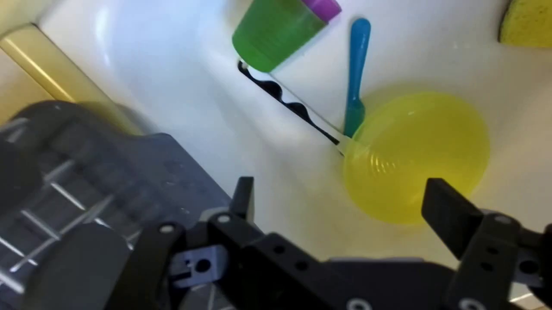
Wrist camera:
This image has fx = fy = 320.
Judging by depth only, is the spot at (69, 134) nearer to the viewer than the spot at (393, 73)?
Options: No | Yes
Yes
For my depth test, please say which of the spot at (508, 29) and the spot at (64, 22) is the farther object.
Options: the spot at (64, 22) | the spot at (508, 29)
the spot at (508, 29)
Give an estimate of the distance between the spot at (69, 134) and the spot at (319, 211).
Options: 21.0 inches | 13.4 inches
13.4 inches
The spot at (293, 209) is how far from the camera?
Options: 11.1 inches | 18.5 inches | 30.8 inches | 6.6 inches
18.5 inches
